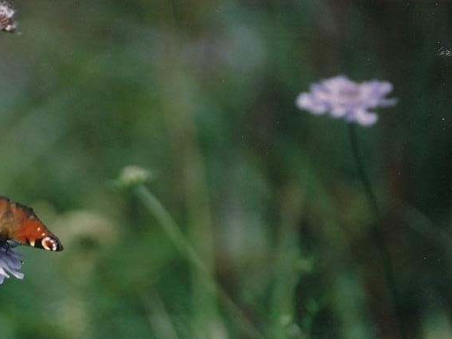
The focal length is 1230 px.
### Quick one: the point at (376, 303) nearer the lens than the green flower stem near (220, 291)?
Nope.

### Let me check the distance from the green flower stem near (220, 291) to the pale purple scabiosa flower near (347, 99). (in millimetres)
~93 millimetres.

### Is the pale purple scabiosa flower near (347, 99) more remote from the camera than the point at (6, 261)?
Yep.

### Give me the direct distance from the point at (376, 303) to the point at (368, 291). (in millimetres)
~9 millimetres.

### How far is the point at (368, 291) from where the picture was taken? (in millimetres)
~687 millimetres.

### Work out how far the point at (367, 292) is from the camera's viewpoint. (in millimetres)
~686 millimetres.

